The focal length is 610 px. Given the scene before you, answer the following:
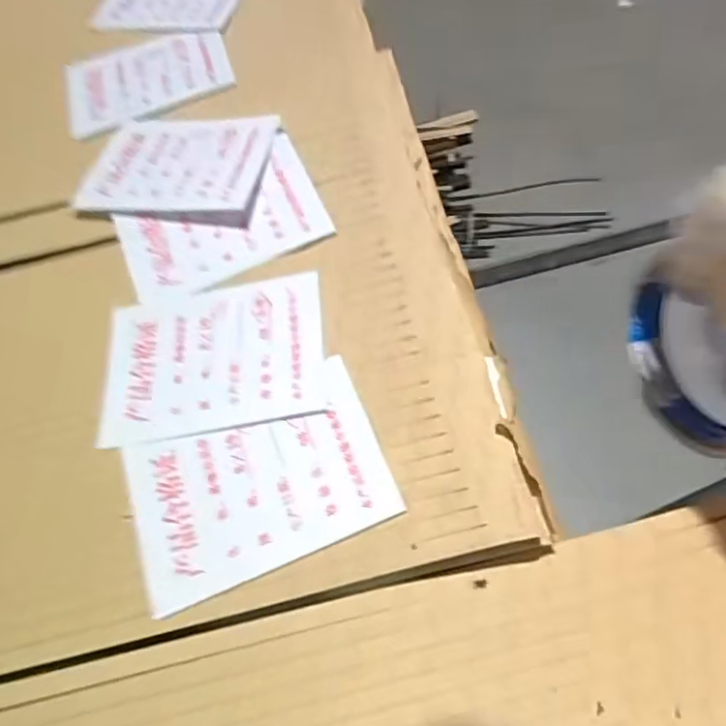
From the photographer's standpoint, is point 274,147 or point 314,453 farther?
point 274,147

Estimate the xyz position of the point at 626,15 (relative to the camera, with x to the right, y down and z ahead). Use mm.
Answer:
(902, -1187, 2102)

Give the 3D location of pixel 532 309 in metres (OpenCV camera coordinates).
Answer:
(0.396, -0.125, 1.433)

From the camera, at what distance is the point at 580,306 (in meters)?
1.420

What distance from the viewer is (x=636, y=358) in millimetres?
282

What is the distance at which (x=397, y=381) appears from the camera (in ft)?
0.876

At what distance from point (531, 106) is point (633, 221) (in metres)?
0.969

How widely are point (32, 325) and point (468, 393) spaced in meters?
0.319

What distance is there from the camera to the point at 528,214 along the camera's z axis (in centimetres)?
155.3

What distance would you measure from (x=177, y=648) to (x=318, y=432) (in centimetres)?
9.8

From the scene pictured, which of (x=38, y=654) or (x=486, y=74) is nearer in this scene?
(x=38, y=654)

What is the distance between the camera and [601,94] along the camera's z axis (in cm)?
223.2

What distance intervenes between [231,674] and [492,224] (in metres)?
1.435

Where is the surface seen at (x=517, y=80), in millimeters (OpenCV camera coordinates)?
(551, -1008, 2195)

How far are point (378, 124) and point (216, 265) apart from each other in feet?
0.414

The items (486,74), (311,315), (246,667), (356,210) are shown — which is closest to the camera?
(246,667)

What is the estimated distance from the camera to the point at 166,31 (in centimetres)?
41.7

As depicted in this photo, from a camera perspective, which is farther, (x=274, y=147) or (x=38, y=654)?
(x=274, y=147)

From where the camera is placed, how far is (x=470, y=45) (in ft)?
6.973

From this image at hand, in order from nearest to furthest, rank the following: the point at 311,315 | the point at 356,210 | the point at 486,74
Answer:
1. the point at 311,315
2. the point at 356,210
3. the point at 486,74

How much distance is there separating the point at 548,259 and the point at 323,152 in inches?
48.00

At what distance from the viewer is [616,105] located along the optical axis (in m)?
2.245

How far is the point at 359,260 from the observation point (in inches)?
11.91
